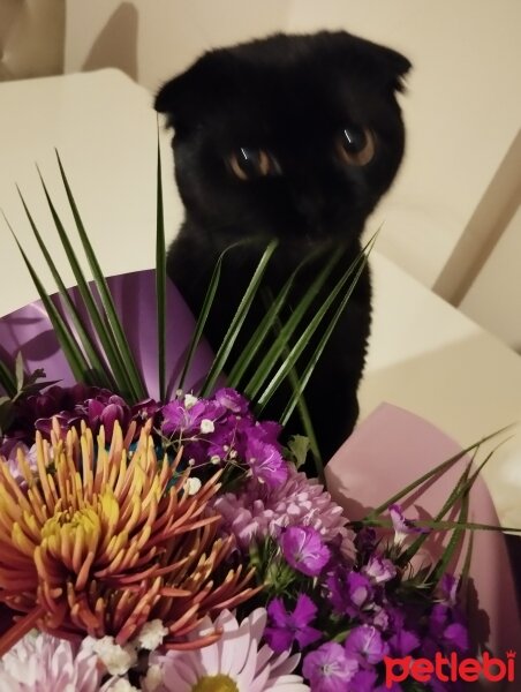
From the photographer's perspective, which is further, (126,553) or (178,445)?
(178,445)

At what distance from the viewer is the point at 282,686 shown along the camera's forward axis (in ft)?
0.97

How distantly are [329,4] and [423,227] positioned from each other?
0.84 ft

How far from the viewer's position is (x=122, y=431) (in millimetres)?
377

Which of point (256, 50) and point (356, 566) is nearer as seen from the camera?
point (356, 566)

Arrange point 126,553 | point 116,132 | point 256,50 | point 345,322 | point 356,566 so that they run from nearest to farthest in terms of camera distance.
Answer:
point 126,553, point 356,566, point 256,50, point 345,322, point 116,132

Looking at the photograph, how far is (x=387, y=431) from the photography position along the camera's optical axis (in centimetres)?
48

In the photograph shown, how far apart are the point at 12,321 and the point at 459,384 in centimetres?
50

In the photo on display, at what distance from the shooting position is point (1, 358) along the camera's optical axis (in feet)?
1.48

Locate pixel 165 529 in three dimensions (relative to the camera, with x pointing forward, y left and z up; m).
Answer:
(0.31, 0.04, -0.09)

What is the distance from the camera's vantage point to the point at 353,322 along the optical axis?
2.25ft

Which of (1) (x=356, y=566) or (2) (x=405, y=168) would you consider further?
(2) (x=405, y=168)

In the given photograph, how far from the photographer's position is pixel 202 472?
1.29ft

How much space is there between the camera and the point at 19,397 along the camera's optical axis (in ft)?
1.34

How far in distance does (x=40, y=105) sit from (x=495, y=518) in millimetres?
885

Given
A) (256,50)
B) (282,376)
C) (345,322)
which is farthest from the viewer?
(345,322)

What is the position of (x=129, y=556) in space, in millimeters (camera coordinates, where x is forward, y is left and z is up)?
(290, 58, -93)

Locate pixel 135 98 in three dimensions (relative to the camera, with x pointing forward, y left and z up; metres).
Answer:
(0.91, 0.17, 0.34)

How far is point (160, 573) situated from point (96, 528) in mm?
35

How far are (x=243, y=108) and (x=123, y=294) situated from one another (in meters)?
0.17

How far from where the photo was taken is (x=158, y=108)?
57cm

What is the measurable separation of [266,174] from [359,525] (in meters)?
0.27

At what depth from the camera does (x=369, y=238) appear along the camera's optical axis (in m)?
0.63
